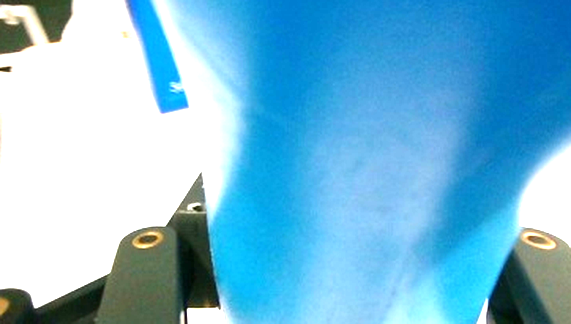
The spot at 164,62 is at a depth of 34.1 cm.
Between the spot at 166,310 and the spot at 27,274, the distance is 23.8 cm.
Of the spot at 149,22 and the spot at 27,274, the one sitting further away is the spot at 149,22.
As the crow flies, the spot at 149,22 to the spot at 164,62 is 4.0 cm.
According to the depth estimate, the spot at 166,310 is 5.8 cm from the camera.
